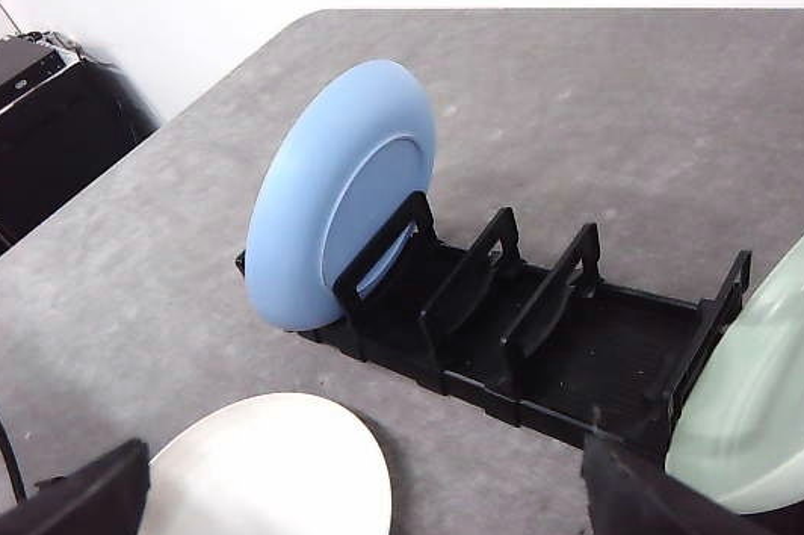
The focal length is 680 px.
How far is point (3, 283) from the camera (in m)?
0.810
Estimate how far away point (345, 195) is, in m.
0.425
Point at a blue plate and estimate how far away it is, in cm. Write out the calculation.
Pixel: (340, 192)
Edges: (257, 309), (415, 77)
Apparent size = √((415 − 257)² + (309 − 77)²) = 281 px
Actual size ≈ 18.6 cm
Distance from the camera = focal length × actual size / apparent size = 680 × 18.6 / 281 = 45.0 cm
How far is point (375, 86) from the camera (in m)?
0.424
